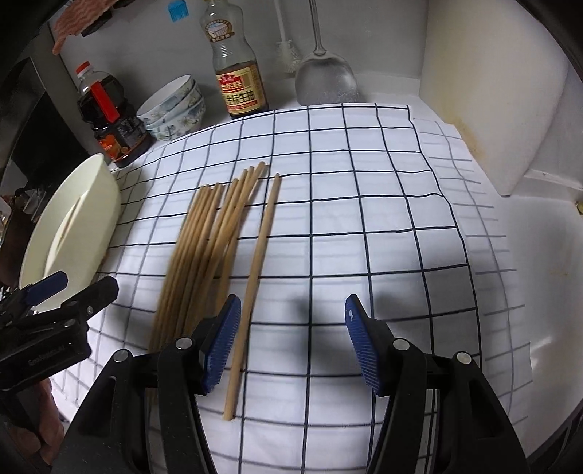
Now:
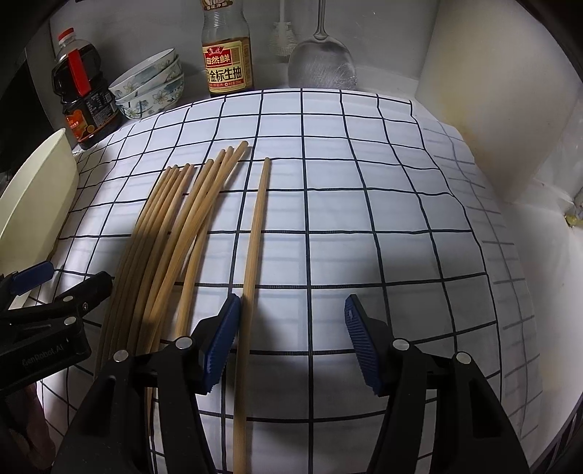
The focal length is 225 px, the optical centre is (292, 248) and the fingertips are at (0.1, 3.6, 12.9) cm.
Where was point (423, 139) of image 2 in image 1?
[419, 143]
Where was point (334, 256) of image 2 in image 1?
[331, 253]
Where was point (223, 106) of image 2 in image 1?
[242, 128]
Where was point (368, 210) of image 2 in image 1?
[360, 215]
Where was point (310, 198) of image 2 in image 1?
[315, 207]
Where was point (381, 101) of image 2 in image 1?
[380, 110]
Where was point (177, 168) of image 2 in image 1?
[209, 186]
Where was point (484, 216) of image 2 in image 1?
[474, 212]
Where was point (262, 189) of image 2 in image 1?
[271, 201]
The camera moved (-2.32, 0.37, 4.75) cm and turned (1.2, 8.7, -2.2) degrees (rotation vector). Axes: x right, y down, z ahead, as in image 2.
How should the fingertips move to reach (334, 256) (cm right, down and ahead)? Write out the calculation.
Match in image 1: (331, 253)
Lens distortion: small
Without the rotation = (331, 253) rotated by (-1.2, -8.7, 2.2) degrees = (296, 258)
Disparity in x = 296 − 334 = -38 px
Pixels from centre = 296 − 292 = 4 px
Depth = (focal length × move right − pixels from centre × move ahead) ÷ disparity = (225 × (-2.32) − 4 × 4.75) ÷ (-38) = (-522 − 19) ÷ (-38) = -541 ÷ (-38) = 14.2 cm
Right of the camera = (x − centre x) × depth ÷ focal length = (334 − 292) × 14.2 ÷ 225 = 2.7 cm
Down from the camera = (y − centre y) × depth ÷ focal length = (256 − 248) × 14.2 ÷ 225 = 0.5 cm
Offset = (right, down, depth) − fingertips = (2.7, 0.5, 14.2) − (0.1, 3.6, 12.9) = (2.6, -3.1, 1.3) cm
Is that point where the fingertips would close? no
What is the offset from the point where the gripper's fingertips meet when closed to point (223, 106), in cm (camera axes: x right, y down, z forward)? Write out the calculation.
Match in image 1: (242, 128)
Lens distortion: too large to triangulate
Depth by eye ≈ 22.1 cm
Right of the camera ≈ -8.3 cm
Down from the camera ≈ -17.1 cm
Offset = (right, down, depth) − fingertips = (-8.3, -17.1, 22.1) − (0.1, 3.6, 12.9) = (-8.4, -20.7, 9.2) cm
Is that point where the fingertips would close? no
